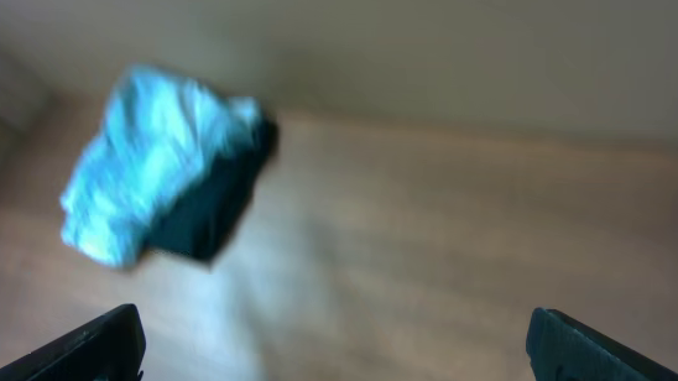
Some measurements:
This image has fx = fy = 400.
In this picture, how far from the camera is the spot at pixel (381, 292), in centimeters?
about 48.9 cm
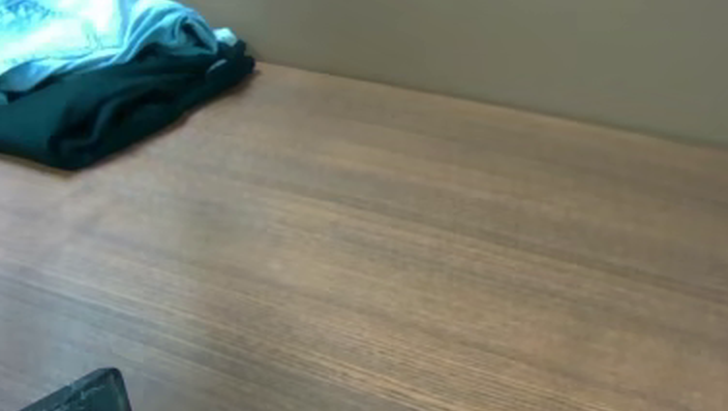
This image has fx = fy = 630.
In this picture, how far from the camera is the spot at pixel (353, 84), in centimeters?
about 68.0 cm
